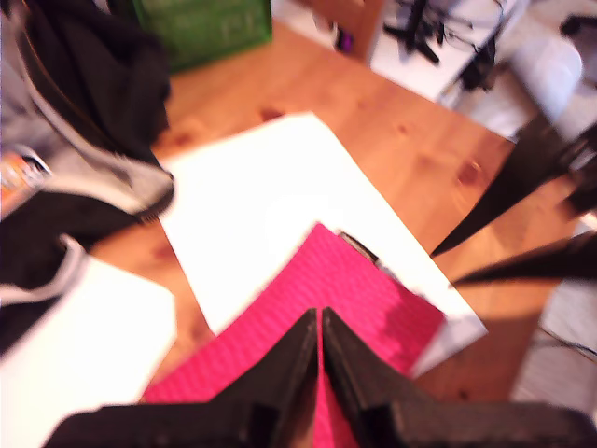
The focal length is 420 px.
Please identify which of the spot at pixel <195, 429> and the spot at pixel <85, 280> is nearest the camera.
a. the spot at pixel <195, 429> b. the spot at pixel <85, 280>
a. the spot at pixel <195, 429>

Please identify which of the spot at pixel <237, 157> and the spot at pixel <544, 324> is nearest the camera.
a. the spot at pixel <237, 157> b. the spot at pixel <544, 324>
b. the spot at pixel <544, 324>

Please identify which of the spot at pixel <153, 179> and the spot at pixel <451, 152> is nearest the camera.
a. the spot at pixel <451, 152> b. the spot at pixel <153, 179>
b. the spot at pixel <153, 179>

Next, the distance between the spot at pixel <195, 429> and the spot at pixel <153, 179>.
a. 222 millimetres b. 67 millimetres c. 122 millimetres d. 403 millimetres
d. 403 millimetres

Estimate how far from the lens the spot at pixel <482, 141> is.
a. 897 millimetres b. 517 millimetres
b. 517 millimetres

